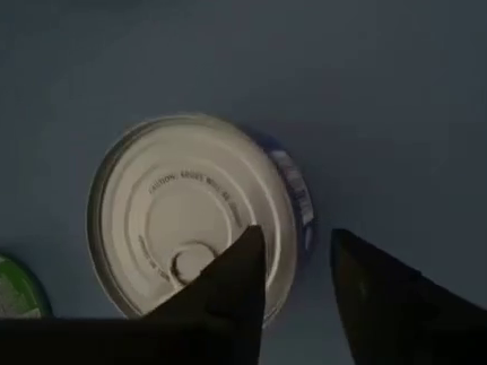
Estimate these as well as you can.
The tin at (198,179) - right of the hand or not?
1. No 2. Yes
1
